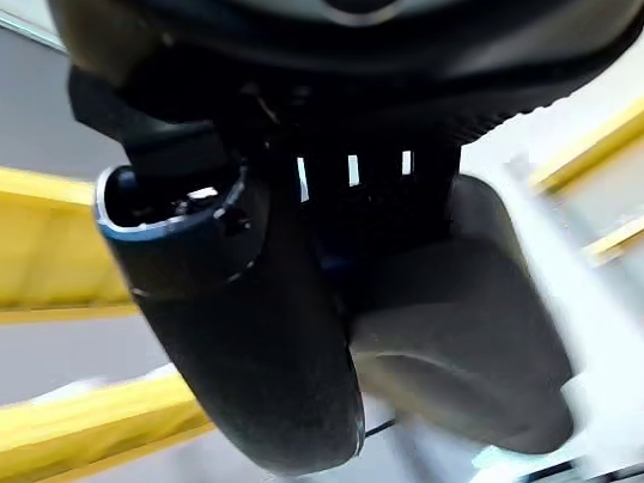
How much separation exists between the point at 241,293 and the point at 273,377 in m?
0.022

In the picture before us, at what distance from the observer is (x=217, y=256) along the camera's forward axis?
6.0 centimetres

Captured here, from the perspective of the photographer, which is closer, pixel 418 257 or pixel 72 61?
pixel 72 61

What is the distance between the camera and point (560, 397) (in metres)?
0.128

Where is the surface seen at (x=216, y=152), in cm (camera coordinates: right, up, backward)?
(-1.8, 1.5, -6.1)

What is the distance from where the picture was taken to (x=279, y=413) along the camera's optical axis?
8.0cm

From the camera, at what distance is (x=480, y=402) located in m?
0.123

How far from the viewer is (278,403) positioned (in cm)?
7.8

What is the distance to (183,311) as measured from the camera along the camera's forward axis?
2.57 inches

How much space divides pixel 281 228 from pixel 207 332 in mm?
24

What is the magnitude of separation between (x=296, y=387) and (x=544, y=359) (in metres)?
0.086

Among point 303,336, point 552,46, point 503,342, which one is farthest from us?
point 503,342

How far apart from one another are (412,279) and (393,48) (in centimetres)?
5.5

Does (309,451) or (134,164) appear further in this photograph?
(309,451)

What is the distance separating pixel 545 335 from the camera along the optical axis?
0.109 meters

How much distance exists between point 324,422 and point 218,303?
0.138 ft

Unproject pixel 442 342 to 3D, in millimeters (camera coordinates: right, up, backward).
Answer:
(33, -28, -99)

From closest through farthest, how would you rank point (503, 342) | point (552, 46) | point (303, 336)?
point (552, 46)
point (303, 336)
point (503, 342)

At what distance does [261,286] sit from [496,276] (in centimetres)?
6.3

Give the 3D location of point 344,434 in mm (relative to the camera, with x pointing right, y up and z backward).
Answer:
(5, -48, -89)

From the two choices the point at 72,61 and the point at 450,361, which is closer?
the point at 72,61

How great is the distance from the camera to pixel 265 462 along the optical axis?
8.9cm

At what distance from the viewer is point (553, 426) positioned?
134mm
